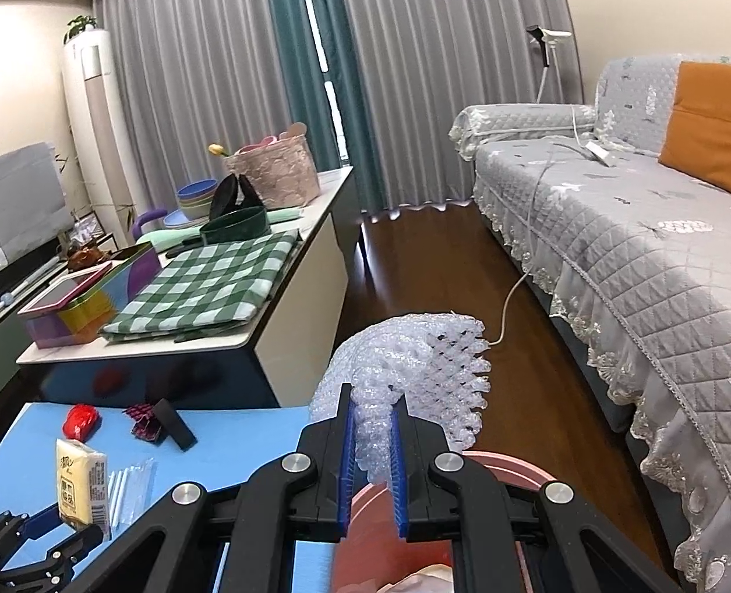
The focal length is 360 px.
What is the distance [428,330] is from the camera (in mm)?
133

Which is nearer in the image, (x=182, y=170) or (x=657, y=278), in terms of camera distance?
(x=657, y=278)

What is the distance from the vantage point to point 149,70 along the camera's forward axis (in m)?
1.697

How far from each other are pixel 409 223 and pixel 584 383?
1.390 metres

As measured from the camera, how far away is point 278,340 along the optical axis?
45.2 cm

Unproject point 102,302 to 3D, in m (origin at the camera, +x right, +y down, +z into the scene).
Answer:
(-0.418, 0.005, 0.458)

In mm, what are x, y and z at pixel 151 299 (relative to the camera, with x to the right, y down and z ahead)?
(-325, 2, 474)

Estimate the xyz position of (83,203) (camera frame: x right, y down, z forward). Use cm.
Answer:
(-168.4, -57.3, 159.0)

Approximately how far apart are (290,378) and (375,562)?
27.0 cm

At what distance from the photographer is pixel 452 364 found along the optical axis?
0.132 metres

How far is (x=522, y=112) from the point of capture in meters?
1.353

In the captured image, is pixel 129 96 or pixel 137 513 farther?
pixel 129 96

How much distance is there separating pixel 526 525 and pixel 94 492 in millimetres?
274

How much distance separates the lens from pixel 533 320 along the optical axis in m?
0.940

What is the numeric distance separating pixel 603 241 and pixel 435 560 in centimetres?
56.2

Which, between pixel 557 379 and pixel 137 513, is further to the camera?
pixel 557 379

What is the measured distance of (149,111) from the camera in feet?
6.043

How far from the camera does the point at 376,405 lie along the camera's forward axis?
0.121m

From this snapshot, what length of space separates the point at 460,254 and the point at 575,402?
0.873m

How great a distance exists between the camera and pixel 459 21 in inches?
61.29

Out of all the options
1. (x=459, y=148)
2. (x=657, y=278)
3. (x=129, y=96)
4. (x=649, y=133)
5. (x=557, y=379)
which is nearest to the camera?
(x=657, y=278)

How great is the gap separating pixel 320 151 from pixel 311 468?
83.38 inches

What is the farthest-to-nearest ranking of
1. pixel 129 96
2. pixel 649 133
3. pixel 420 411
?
pixel 129 96, pixel 649 133, pixel 420 411
